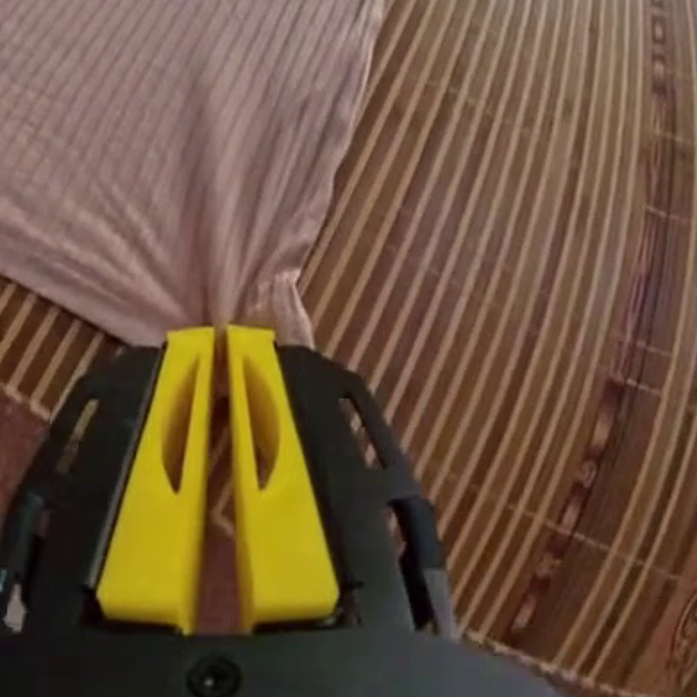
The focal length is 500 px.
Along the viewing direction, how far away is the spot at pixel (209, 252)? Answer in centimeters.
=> 16.3
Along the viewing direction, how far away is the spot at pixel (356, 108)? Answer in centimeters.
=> 18.6
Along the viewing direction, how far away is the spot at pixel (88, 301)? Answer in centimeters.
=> 15.7
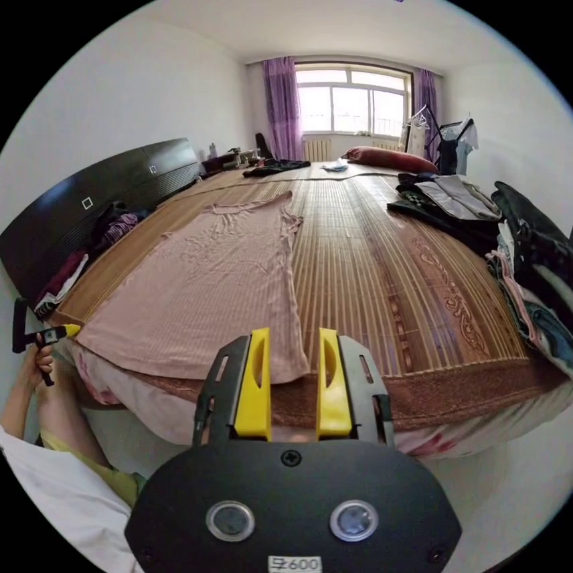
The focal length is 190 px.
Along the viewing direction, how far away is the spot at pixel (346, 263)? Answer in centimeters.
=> 38.0
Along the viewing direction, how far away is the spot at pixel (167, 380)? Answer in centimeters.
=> 22.6
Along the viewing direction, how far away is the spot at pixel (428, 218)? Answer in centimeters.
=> 43.6
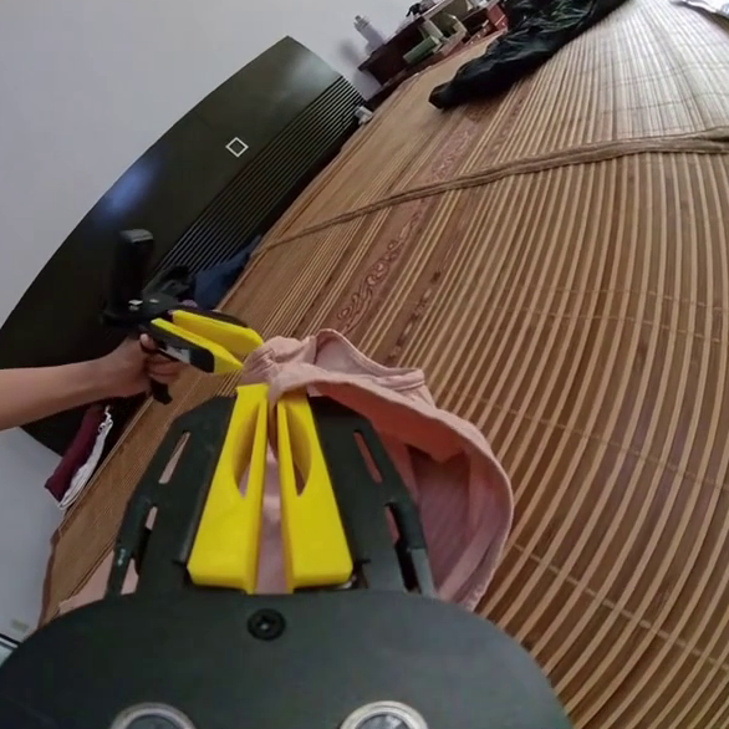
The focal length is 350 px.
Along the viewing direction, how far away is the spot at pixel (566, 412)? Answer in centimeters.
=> 22.9
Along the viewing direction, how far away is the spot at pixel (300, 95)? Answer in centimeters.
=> 148.9
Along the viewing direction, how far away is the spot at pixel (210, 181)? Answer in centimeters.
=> 134.4
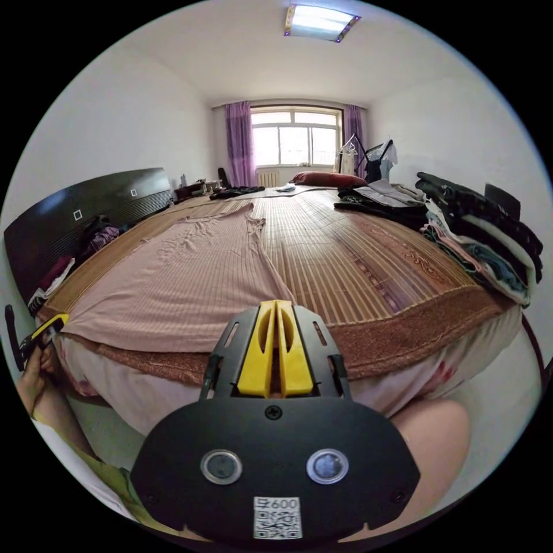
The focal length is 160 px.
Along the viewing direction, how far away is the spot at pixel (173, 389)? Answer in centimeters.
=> 13.1
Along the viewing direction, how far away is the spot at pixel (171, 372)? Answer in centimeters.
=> 14.0
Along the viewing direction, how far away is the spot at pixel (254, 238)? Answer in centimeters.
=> 42.9
